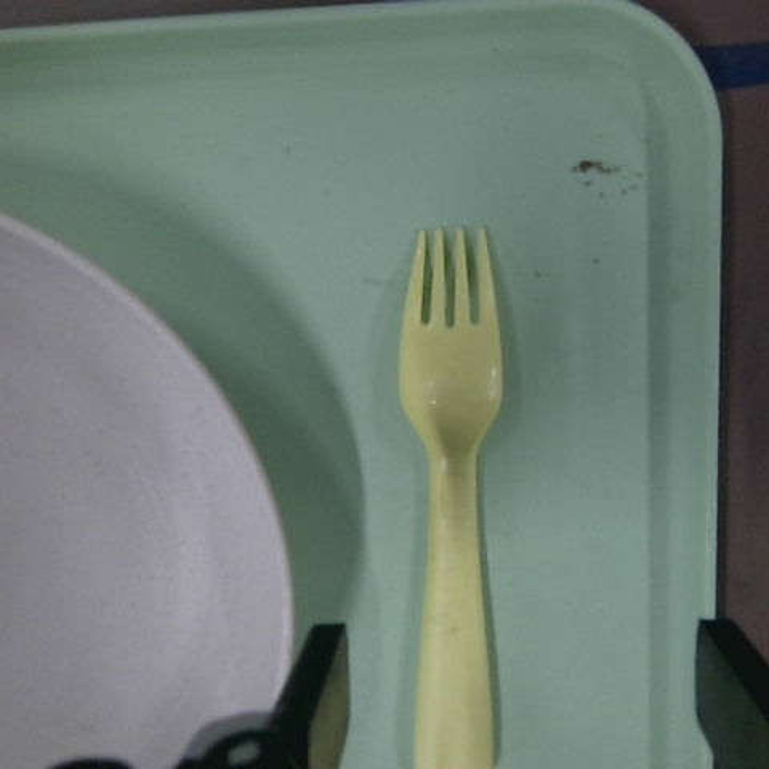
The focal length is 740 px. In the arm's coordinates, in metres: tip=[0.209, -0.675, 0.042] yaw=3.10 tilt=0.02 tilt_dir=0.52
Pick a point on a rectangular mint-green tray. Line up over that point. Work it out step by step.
Rectangular mint-green tray: pixel (249, 164)
Spot straight below the gripper: (513, 582)
Gap right in the picture ≈ -0.064 m
Gap up in the picture ≈ 0.110 m
Picture right, in the arm's axes = (cos(yaw), sin(yaw)) = (cos(3.10), sin(3.10)) = (-0.999, 0.042)
Picture up, in the arm's axes = (-sin(yaw), cos(yaw)) = (-0.042, -0.999)
Move = gap right × picture right + gap up × picture up = -0.064 × (-0.999, 0.042) + 0.110 × (-0.042, -0.999) = (0.059, -0.113) m
New position = tip + move = (0.209, -0.675) + (0.059, -0.113) = (0.268, -0.788) m
Length of the move = √(0.059² + (-0.113)²) = 0.127 m
Already lined up (within 0.02 m)? 0.127 ≥ 0.02, so no
